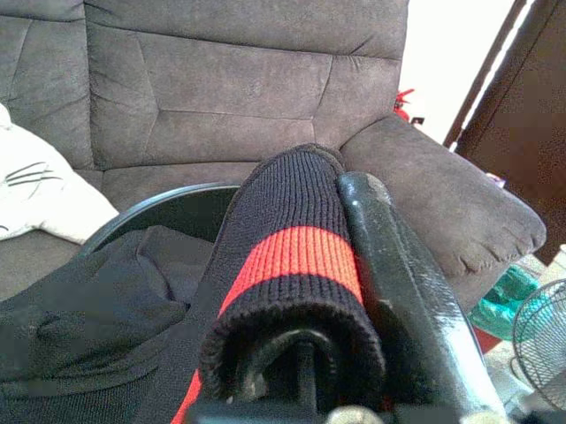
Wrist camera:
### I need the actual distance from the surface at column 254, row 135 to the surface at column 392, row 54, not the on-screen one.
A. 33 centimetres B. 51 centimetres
B

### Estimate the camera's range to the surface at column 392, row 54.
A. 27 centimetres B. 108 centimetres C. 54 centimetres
B

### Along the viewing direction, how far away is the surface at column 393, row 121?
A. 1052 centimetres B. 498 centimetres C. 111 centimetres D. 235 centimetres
C

